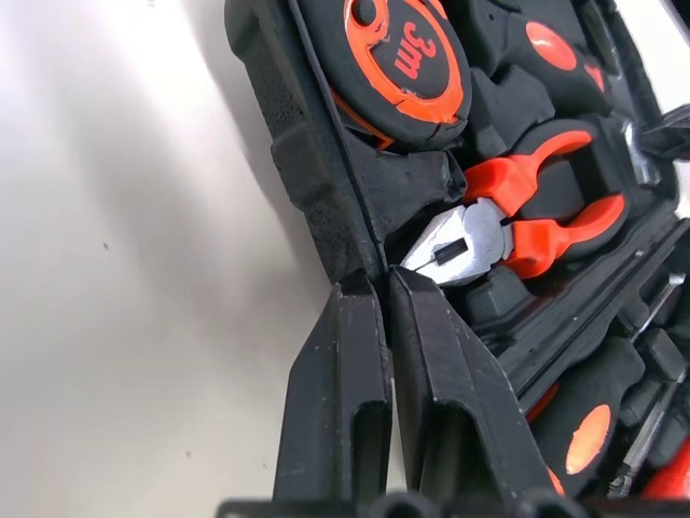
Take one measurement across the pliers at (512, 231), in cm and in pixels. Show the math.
True size ≈ 4.0 cm
Opposite edges: (483, 162), (532, 276)
Apparent size = √((532 − 483)² + (276 − 162)²) = 124 px
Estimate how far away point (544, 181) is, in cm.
15.7
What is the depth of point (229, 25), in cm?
11.0
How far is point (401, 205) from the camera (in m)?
0.111
